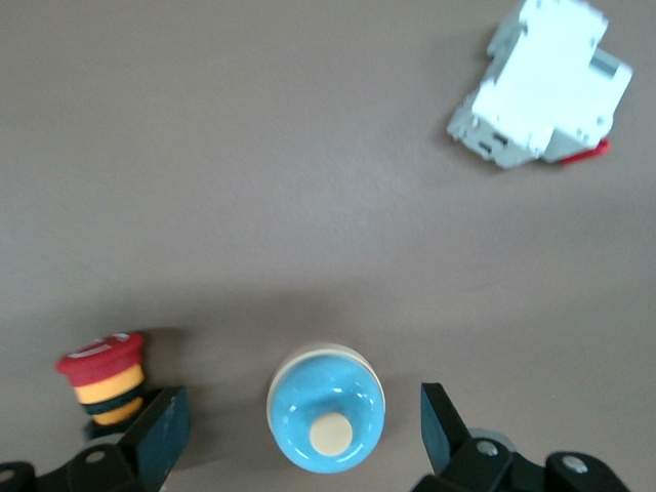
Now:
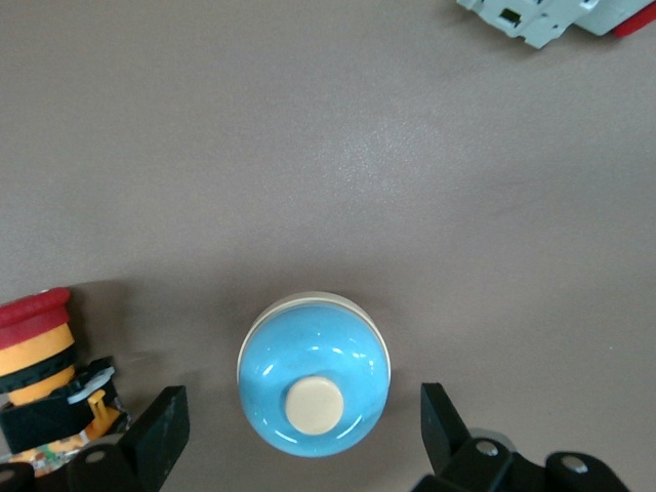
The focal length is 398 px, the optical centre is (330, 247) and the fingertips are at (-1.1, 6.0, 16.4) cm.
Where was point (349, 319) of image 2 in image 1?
[354, 367]
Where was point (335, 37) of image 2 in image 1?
[354, 150]
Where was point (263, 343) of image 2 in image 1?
[291, 385]
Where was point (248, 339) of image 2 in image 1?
[278, 379]
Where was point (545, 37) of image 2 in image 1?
[510, 162]
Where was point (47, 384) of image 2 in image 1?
[125, 409]
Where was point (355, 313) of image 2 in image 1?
[358, 361]
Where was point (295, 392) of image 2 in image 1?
[317, 424]
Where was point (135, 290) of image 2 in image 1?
[190, 335]
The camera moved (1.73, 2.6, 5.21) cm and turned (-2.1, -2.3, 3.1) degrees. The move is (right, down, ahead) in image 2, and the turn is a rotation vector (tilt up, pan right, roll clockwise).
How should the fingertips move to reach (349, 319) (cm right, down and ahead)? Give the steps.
Same point in image 1: (354, 367)
Lens distortion: small
Without the rotation = (354, 367) rotated by (2.1, 2.3, -3.1) degrees = (376, 350)
Disparity in y = 350 − 319 = 31 px
Pixels from centre = 350 − 247 = 103 px
Depth = (focal length × move down − pixels from centre × move ahead) ÷ disparity = (398 × 2.6 − 103 × 5.21) ÷ 31 = (1034.8 − 536.63) ÷ 31 = 498.17 ÷ 31 = 16.1 cm
Right of the camera = (x − centre x) × depth ÷ focal length = (349 − 330) × 16.1 ÷ 398 = 0.8 cm
Down from the camera = (y − centre y) × depth ÷ focal length = (319 − 247) × 16.1 ÷ 398 = 2.9 cm
From the fingertips = (right, down, depth) − fingertips = (0.8, 2.9, 16.1) − (-1.1, 6.0, 16.4) = (1.9, -3.1, -0.3) cm
Between the fingers? no
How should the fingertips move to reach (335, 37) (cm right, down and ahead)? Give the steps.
Same point in image 1: (354, 150)
Lens distortion: small
Without the rotation = (354, 150) rotated by (2.1, 2.3, -3.1) degrees = (365, 132)
Disparity in y = 132 − 37 = 95 px
Pixels from centre = 132 − 247 = -115 px
Depth = (focal length × move down − pixels from centre × move ahead) ÷ disparity = (398 × 2.6 − (-115) × 5.21) ÷ 95 = (1034.8 − (-599.15)) ÷ 95 = 1633.95 ÷ 95 = 17.2 cm
Right of the camera = (x − centre x) × depth ÷ focal length = (335 − 330) × 17.2 ÷ 398 = 0.2 cm
Down from the camera = (y − centre y) × depth ÷ focal length = (37 − 247) × 17.2 ÷ 398 = -9.1 cm
From the fingertips = (right, down, depth) − fingertips = (0.2, -9.1, 17.2) − (-1.1, 6.0, 16.4) = (1.3, -15.1, 0.8) cm
Between the fingers? no
